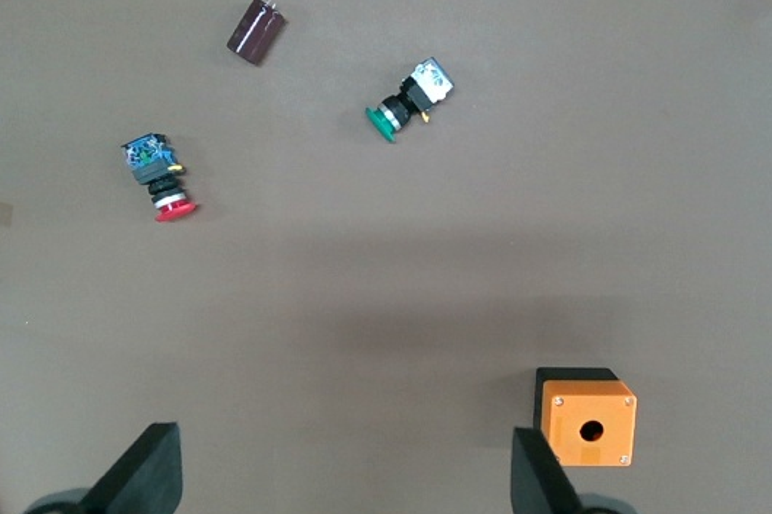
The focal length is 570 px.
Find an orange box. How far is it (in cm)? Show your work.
Location: (587, 417)
Opposite edges: (539, 420), (635, 420)
Span in the image = 635 - 539 = 96 px
Real span ~ 8.6 cm
Distance = focal length * real span / span in the image = 570 * 8.6 / 96 = 51.1 cm
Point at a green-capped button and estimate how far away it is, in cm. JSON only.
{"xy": [402, 104], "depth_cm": 50.6}
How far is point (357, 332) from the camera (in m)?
0.569
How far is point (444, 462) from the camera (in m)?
0.592
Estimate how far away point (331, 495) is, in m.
0.602
